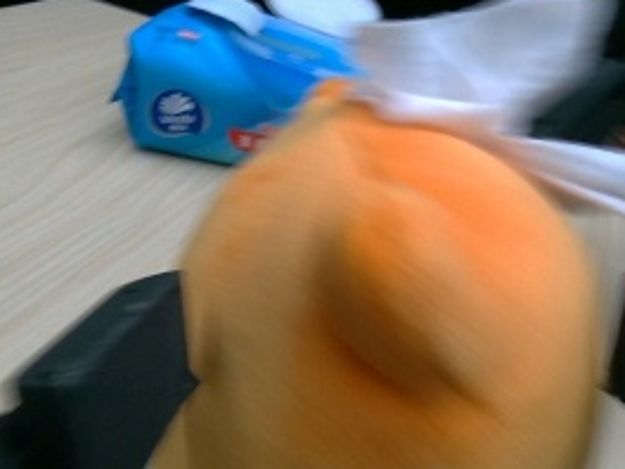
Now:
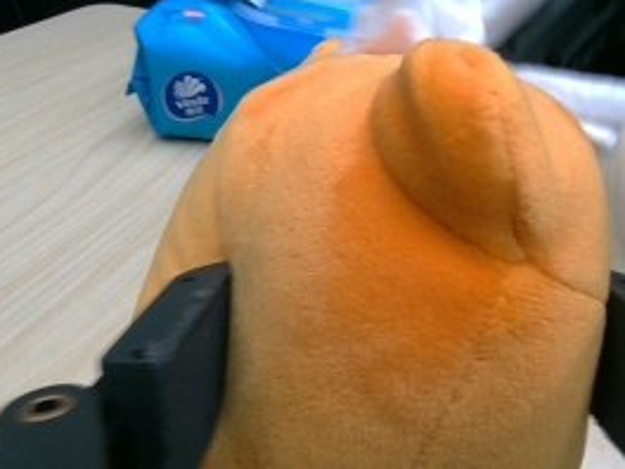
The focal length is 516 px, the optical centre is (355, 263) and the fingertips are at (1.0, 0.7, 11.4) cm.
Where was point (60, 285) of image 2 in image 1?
[30, 290]
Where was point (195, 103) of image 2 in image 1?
[180, 120]
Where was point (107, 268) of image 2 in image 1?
[81, 277]
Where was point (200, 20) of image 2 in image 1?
[194, 41]
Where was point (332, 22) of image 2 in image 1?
[323, 61]
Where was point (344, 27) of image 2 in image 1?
[336, 68]
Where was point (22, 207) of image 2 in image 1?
out of view
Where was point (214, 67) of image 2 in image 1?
[204, 89]
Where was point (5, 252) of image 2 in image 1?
out of view
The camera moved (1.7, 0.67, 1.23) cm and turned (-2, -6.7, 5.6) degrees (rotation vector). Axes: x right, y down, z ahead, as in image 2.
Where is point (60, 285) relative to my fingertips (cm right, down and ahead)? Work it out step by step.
Match in image 1: (30, 290)
Lens distortion: small
Without the rotation = (30, 290) rotated by (2, 6.7, -5.6) degrees = (112, 298)
Parallax in x = 112 - 60 = 52 px
Pixels from centre = 112 - 355 = -243 px
Depth = (focal length · move right - pixels from centre · move ahead) / parallax = (516 · 1.7 - (-243) · 1.23) / 52 = (877.2 - (-298.89)) / 52 = 1176.09 / 52 = 22.6 cm
Right of the camera = (x - centre x) · depth / focal length = (60 - 355) · 22.6 / 516 = -12.9 cm
Down from the camera = (y - centre y) · depth / focal length = (285 - 263) · 22.6 / 516 = 1.0 cm
From the fingertips = (right, down, depth) - fingertips = (-12.9, 1.0, 22.6) - (1.0, 0.7, 11.4) = (-13.9, 0.3, 11.2) cm
Would closing now pinch that exact spot? no
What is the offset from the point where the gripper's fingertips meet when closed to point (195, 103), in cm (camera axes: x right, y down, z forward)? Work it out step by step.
Match in image 1: (180, 120)
Lens distortion: small
Without the rotation = (180, 120) rotated by (2, 6.7, -5.6) degrees = (230, 120)
Parallax in x = 230 - 195 = 35 px
Pixels from centre = 230 - 355 = -125 px
Depth = (focal length · move right - pixels from centre · move ahead) / parallax = (516 · 1.7 - (-125) · 1.23) / 35 = (877.2 - (-153.75)) / 35 = 1030.95 / 35 = 29.5 cm
Right of the camera = (x - centre x) · depth / focal length = (195 - 355) · 29.5 / 516 = -9.1 cm
Down from the camera = (y - centre y) · depth / focal length = (103 - 263) · 29.5 / 516 = -9.1 cm
From the fingertips = (right, down, depth) - fingertips = (-9.1, -9.1, 29.5) - (1.0, 0.7, 11.4) = (-10.1, -9.8, 18.1) cm
Would closing now pinch that exact spot? no
